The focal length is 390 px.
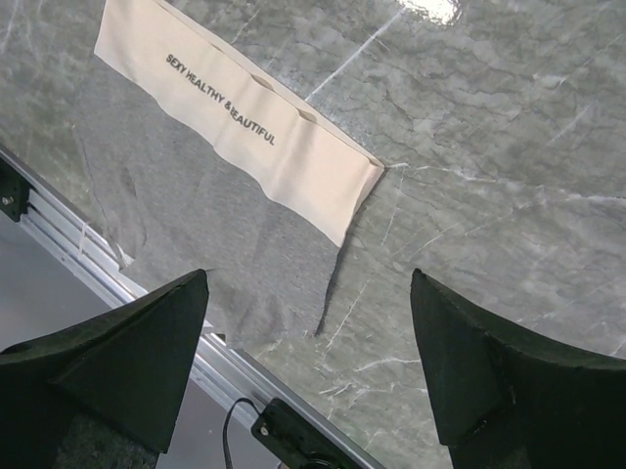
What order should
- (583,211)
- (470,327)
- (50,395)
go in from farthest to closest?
(583,211)
(470,327)
(50,395)

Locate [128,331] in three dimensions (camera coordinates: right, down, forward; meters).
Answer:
(-0.045, 0.023, 0.090)

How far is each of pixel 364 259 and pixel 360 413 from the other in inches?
6.51

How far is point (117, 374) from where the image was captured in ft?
0.280

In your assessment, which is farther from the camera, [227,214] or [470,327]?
[227,214]

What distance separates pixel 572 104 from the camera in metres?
0.225

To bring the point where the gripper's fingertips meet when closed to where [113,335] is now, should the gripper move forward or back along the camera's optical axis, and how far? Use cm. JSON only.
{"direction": "back", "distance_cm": 6.4}

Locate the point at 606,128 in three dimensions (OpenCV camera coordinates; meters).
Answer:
(0.167, -0.061, 0.222)

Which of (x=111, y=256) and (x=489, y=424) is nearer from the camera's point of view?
(x=489, y=424)

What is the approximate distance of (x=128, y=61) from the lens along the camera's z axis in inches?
13.98

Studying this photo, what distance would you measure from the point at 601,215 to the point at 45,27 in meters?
0.520

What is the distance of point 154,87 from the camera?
0.351 m

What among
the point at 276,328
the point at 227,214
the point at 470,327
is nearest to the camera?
the point at 470,327

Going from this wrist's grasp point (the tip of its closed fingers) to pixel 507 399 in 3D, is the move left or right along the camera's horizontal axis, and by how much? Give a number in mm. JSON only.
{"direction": "right", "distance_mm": 40}

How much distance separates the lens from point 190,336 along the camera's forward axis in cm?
13.0

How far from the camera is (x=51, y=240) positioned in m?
0.506

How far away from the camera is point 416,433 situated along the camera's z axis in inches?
13.90

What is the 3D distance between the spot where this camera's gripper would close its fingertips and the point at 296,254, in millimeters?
191

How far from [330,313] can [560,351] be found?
28.3 cm

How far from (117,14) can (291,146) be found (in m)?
0.208

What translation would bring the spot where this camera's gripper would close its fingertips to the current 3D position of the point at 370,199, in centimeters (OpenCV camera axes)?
(4.4, -4.4, 14.9)

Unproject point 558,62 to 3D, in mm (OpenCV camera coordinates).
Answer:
(138, -99, 221)

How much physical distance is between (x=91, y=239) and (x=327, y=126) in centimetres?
35.0

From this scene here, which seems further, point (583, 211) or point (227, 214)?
point (227, 214)

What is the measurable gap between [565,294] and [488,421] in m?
0.225

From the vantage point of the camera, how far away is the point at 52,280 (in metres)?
0.537

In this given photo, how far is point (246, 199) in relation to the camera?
345mm
